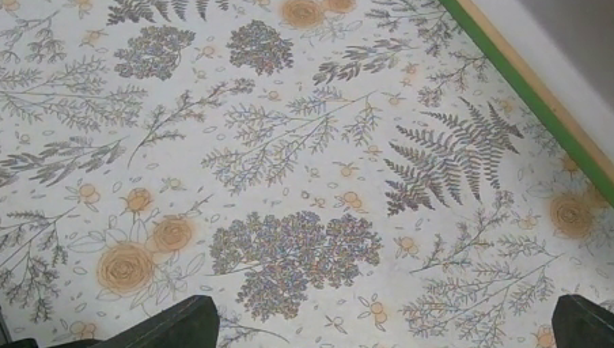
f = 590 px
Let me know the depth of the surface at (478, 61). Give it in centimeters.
56.4 centimeters, roughly.
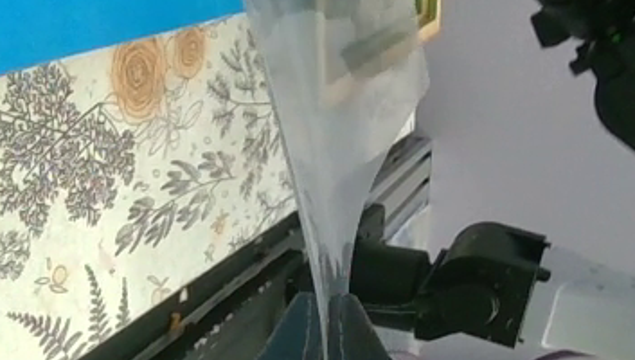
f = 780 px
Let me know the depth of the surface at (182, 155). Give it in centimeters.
36.5 centimeters, roughly.
